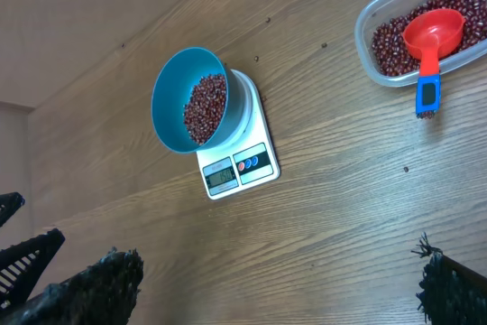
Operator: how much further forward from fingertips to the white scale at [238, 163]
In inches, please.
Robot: 15.2
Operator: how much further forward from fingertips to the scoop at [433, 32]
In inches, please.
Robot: 12.5
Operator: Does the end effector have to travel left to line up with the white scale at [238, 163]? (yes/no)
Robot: yes
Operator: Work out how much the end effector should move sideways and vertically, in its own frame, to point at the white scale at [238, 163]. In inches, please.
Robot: left: 3.3, down: 5.6
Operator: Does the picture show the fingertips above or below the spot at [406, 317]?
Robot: above
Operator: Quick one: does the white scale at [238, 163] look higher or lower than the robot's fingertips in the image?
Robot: higher
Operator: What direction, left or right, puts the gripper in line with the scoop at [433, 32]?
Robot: right
